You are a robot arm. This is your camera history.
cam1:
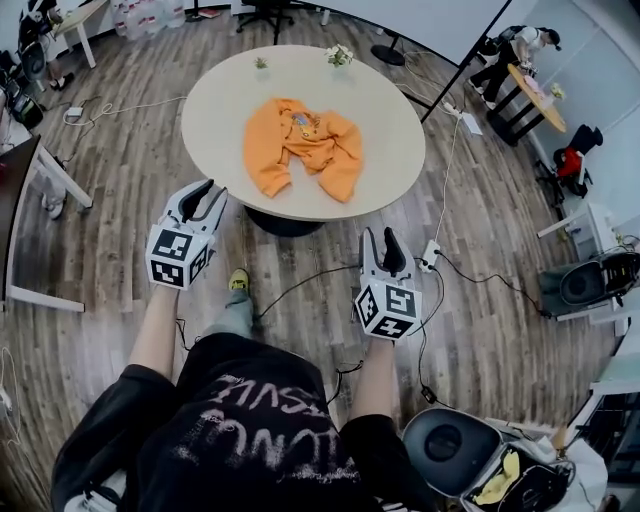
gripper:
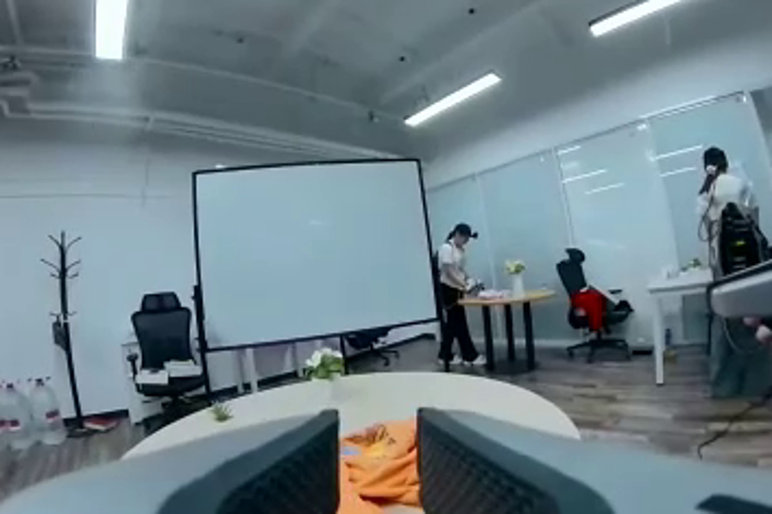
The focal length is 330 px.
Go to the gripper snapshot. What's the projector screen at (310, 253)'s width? 1.19m.
